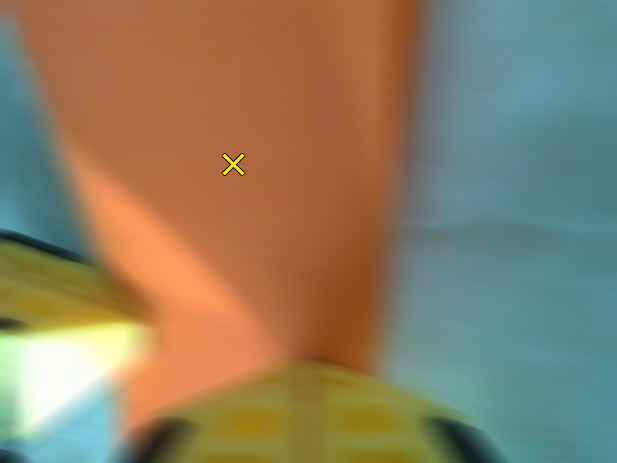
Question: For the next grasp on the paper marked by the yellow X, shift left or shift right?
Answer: left

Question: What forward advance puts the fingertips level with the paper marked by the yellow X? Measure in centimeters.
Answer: 1.4cm

